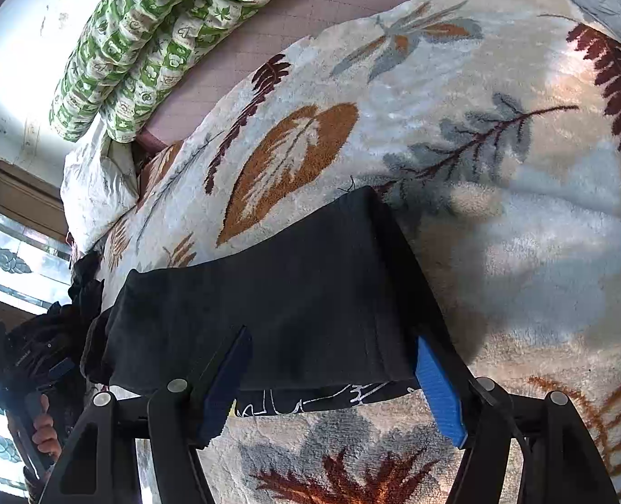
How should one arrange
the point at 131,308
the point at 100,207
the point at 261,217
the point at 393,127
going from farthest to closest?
the point at 100,207
the point at 131,308
the point at 261,217
the point at 393,127

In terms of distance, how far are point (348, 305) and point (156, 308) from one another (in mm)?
240

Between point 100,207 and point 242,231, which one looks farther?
point 100,207

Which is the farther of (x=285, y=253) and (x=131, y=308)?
(x=131, y=308)

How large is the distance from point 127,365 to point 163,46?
0.431 metres

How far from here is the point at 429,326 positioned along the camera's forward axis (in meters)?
0.111

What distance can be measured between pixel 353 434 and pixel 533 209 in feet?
0.493

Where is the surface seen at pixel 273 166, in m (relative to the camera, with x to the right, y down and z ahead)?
(-0.035, -0.079, 0.249)

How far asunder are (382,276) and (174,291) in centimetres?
22.4

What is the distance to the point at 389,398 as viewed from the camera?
11.6 centimetres

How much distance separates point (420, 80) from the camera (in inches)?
7.01

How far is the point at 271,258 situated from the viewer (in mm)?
187

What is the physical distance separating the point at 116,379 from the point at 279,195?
0.360 meters

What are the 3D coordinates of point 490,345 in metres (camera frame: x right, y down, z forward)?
(0.080, 0.042, 0.102)

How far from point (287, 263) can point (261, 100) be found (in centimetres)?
26.0

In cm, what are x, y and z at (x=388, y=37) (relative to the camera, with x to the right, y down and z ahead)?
(7.9, -23.0, 22.6)

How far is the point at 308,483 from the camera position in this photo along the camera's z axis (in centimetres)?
12.7

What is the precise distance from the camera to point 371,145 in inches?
7.31

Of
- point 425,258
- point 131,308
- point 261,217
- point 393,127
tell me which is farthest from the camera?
point 131,308

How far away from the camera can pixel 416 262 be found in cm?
13.2

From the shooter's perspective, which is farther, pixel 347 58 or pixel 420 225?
pixel 347 58

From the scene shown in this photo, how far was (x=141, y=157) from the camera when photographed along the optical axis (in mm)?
547

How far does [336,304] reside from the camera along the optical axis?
13.7 cm
